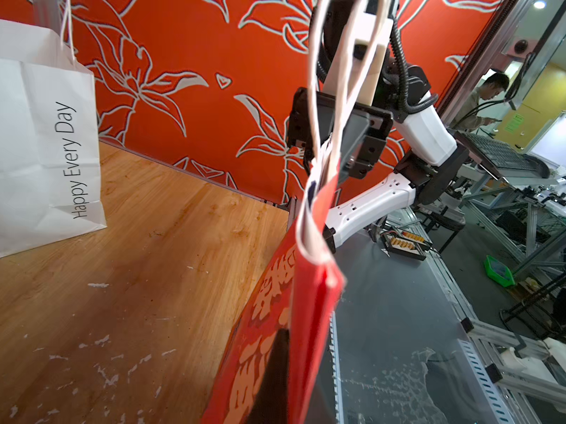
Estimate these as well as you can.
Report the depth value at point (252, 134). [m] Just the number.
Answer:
0.721
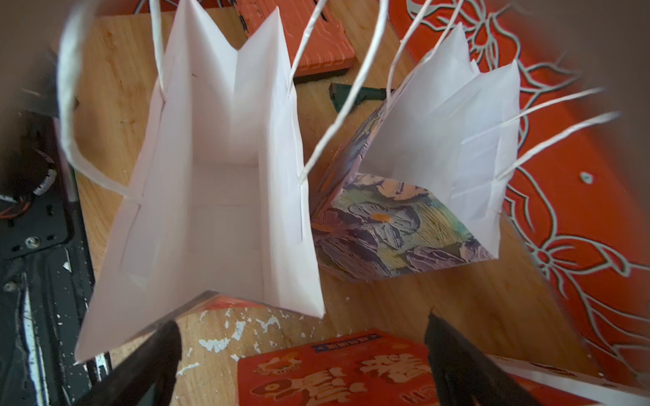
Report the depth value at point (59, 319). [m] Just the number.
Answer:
0.292
